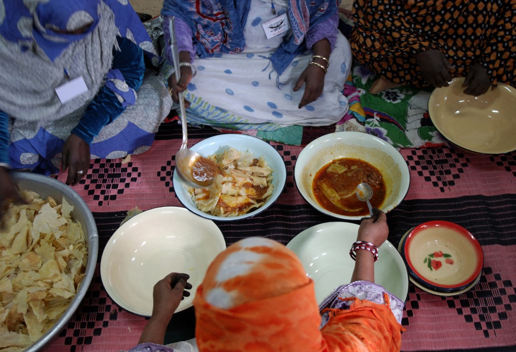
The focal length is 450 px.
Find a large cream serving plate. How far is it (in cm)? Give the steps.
Pixel: (158, 255)
Edges: (104, 286), (214, 224)
Size in the image = sqrt((214 - 104)^2 + (286 - 224)^2) = 126 px
Actual size: about 30.8 cm
Depth = focal length * actual size / size in the image = 450 * 30.8 / 126 = 110.0 cm
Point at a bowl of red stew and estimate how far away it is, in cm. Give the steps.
Pixel: (348, 170)
Edges: (294, 171), (410, 176)
Size in the image = sqrt((410 - 294)^2 + (176 - 171)^2) = 116 px
Actual size: about 30.3 cm
Depth = focal length * actual size / size in the image = 450 * 30.3 / 116 = 117.5 cm
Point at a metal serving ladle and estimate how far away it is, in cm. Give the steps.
Pixel: (187, 156)
Edges: (170, 18), (198, 185)
Size in the image = sqrt((198 - 170)^2 + (185 - 18)^2) = 169 px
Actual size: about 44.4 cm
Depth = focal length * actual size / size in the image = 450 * 44.4 / 169 = 118.2 cm
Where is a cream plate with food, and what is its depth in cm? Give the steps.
Pixel: (234, 179)
Edges: (181, 202), (281, 157)
Size in the image = sqrt((281 - 181)^2 + (202 - 157)^2) = 110 px
Actual size: about 28.3 cm
Depth = focal length * actual size / size in the image = 450 * 28.3 / 110 = 115.8 cm
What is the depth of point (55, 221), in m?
1.07
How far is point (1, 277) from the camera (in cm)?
101.6
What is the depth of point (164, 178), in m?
1.30
